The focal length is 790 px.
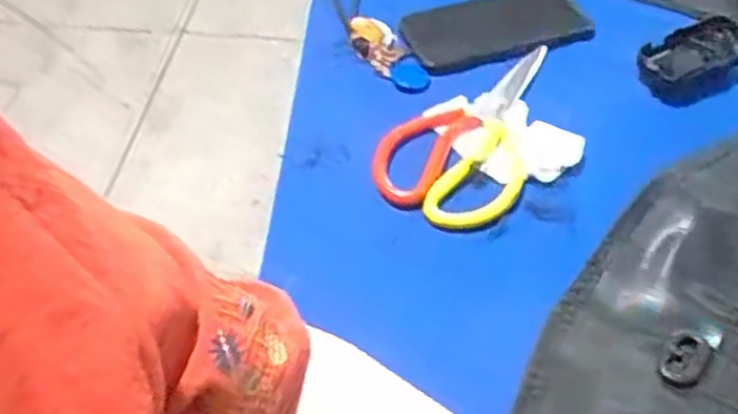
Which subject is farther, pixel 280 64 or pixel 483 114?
pixel 280 64

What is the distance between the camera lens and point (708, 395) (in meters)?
0.462

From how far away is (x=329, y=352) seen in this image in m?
0.417

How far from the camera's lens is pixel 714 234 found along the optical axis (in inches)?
20.86

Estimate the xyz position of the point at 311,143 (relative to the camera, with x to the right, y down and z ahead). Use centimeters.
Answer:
(-4.4, -5.0, 61.6)

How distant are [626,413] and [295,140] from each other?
318 mm

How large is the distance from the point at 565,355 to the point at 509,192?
13.6 cm

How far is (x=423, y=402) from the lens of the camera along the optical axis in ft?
1.297

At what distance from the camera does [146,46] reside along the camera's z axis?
1953 millimetres

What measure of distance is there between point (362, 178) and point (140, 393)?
33.8 cm

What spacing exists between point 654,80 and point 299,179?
311mm

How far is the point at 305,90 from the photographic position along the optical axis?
2.178ft

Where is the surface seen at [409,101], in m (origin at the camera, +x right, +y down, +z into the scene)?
(0.034, -0.088, 0.650)

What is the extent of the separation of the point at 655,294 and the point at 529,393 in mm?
114

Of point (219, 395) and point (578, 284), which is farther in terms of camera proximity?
point (578, 284)

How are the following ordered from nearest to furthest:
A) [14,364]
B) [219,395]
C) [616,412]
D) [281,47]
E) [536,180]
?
[14,364], [219,395], [616,412], [536,180], [281,47]

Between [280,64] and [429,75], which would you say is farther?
[280,64]

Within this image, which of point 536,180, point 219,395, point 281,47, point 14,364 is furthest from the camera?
point 281,47

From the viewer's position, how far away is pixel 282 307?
408mm

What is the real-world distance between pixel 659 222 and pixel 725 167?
0.077m

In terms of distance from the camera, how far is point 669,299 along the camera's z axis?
1.656ft

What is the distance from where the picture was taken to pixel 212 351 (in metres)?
0.341

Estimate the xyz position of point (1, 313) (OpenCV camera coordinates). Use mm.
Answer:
(-118, 34, 261)
